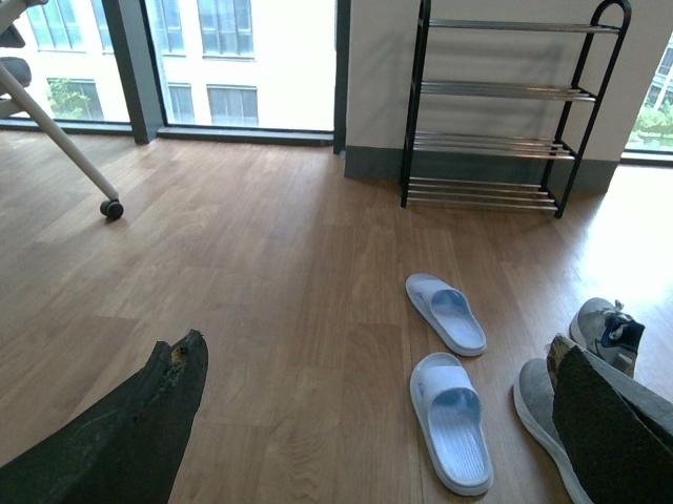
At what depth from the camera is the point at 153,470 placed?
0.256ft

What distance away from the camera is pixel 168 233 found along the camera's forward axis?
3.807 feet

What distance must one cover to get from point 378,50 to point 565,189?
771 mm

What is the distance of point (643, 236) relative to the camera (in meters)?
1.142

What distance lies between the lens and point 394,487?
1.886 feet

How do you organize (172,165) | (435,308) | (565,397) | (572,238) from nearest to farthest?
(565,397)
(435,308)
(572,238)
(172,165)

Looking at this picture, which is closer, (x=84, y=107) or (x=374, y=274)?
(x=374, y=274)

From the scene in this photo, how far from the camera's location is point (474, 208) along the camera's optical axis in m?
1.285

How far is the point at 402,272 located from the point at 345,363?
1.032ft

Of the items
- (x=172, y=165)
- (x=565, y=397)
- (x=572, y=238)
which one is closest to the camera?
(x=565, y=397)

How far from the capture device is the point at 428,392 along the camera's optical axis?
2.151 ft

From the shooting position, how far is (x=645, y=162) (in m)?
1.597

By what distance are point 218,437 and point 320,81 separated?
1578mm

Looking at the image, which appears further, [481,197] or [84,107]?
[84,107]

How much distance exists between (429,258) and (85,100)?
1.865 metres

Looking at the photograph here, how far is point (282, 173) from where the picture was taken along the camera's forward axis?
5.039 feet

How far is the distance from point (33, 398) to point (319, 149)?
1.356 metres

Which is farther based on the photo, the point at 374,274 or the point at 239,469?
the point at 374,274

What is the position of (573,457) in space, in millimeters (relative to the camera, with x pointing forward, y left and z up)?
(90, -51, -43)

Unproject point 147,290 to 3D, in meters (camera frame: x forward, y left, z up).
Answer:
(0.940, 0.424, -0.073)

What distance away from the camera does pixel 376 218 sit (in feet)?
4.024

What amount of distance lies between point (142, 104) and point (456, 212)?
135.3 centimetres

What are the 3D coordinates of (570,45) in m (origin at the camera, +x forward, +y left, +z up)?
(1.215, -0.684, 0.621)
